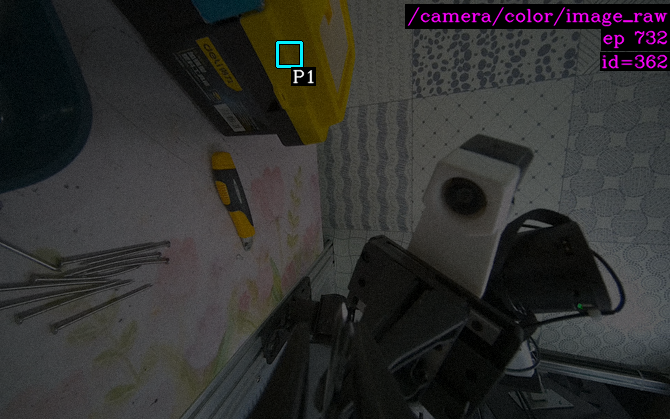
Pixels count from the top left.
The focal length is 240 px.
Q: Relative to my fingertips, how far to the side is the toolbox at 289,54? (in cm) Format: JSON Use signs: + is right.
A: {"right_cm": -3.6}
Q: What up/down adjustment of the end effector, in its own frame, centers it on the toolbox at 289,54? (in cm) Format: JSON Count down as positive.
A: {"down_cm": -10.5}
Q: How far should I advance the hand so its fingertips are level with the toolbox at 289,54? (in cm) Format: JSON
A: {"answer_cm": 18.2}
